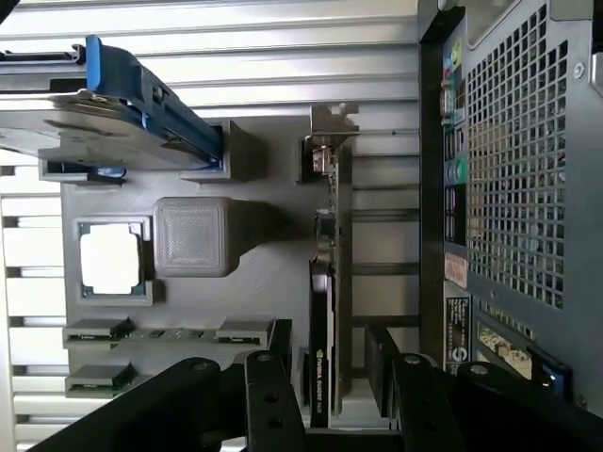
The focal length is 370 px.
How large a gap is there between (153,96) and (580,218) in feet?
0.506

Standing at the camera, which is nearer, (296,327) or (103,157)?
(103,157)

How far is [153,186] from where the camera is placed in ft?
0.901

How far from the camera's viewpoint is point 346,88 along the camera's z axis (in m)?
0.270

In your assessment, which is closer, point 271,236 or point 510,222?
point 510,222

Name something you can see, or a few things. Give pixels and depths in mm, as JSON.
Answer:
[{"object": "green circuit board", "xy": [336, 248], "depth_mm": 193}, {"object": "black cooler cover", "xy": [318, 376], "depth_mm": 199}, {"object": "silver end bracket", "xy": [331, 127], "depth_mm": 145}, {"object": "gpu", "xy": [324, 311], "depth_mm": 196}, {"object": "grey holder", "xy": [273, 273], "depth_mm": 273}]

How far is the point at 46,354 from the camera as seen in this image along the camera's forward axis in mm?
295

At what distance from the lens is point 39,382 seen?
0.297 m

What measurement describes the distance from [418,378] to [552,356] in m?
0.071

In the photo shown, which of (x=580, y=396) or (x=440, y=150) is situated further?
(x=440, y=150)

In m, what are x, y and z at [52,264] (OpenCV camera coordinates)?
(-0.195, 0.027, 0.288)

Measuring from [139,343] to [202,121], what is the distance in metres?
0.160

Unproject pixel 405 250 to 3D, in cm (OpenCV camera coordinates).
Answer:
(7.7, 1.5, 27.2)

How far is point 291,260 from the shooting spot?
0.272 metres

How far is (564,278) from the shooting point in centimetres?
12.5

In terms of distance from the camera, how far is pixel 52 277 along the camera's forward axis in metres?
0.289

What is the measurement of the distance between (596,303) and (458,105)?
0.480 ft

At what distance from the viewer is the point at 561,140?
0.416 feet
